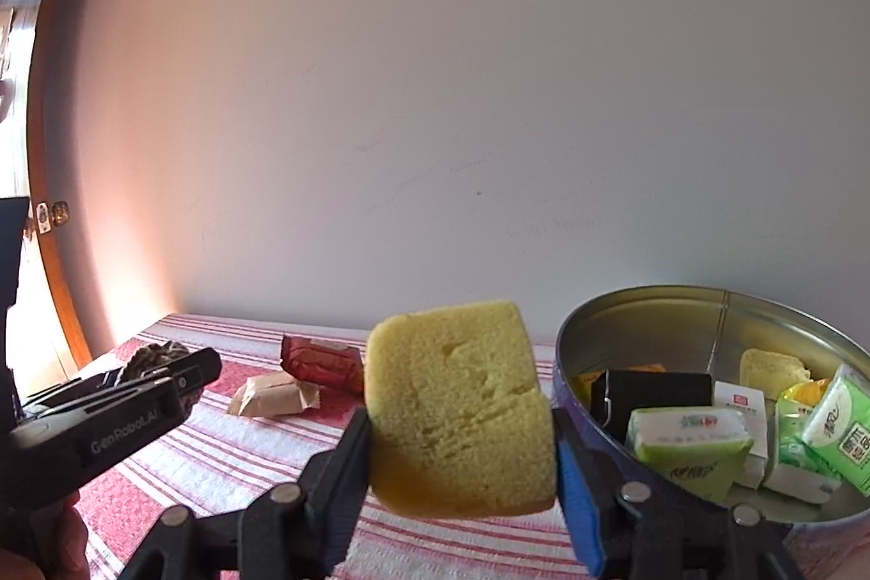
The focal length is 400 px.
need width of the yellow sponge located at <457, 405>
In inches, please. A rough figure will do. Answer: 2 inches
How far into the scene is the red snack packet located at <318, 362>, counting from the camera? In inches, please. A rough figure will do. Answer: 10 inches
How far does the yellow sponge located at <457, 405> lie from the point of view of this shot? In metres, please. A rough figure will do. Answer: 0.11 metres
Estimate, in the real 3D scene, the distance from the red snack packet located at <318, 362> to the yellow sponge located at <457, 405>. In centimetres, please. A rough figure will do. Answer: 17 centimetres
